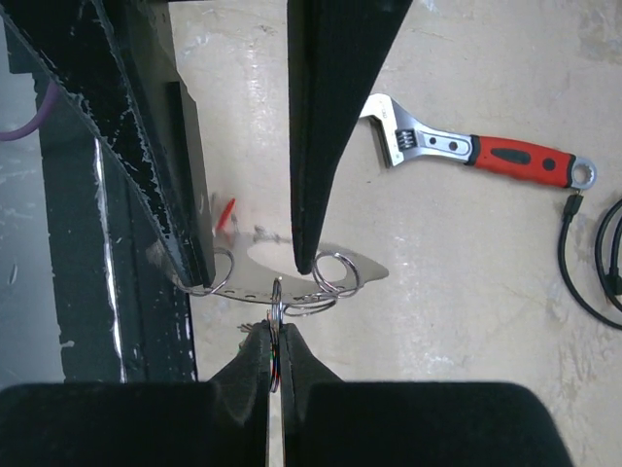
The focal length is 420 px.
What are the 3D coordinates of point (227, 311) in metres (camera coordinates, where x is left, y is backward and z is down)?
(0.076, -0.380, 0.071)

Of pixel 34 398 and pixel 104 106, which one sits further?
pixel 104 106

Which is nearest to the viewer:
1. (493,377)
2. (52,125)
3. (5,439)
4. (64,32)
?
(5,439)

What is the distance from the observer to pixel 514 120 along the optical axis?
0.427 m

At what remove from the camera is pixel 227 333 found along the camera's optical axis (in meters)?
0.380

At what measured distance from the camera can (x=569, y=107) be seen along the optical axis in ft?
1.436

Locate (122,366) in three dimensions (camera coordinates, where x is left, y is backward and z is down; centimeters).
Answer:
(16.6, -35.8, 11.7)

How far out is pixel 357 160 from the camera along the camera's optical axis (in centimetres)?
39.9

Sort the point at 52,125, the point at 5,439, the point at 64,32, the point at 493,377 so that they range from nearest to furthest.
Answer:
the point at 5,439
the point at 64,32
the point at 52,125
the point at 493,377

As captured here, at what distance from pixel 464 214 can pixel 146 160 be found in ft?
1.246

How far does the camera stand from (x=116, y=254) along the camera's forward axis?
1.170ft

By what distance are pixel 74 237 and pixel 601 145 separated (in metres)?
0.514

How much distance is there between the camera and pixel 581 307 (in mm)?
441

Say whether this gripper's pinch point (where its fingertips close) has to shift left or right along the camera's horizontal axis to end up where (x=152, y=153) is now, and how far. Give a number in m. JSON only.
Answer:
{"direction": "left", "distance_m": 0.020}

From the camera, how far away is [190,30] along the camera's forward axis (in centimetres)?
37.3

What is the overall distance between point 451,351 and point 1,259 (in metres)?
0.418

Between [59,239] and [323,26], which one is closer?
[323,26]

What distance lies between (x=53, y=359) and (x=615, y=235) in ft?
1.779

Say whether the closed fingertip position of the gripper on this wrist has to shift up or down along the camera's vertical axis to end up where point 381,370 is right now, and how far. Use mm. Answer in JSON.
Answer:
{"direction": "down", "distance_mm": 102}

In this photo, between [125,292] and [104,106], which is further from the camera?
[125,292]

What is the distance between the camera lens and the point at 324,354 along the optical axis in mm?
395

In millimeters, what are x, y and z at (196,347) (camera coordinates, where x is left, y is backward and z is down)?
(104, -375, 104)

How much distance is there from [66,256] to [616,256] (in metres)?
0.521

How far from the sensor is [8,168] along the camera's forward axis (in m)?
0.341

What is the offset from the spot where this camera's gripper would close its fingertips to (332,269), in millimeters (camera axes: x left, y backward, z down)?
(-32, -249, 5)

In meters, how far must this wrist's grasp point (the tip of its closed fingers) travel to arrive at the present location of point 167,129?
0.080

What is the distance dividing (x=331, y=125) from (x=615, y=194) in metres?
0.474
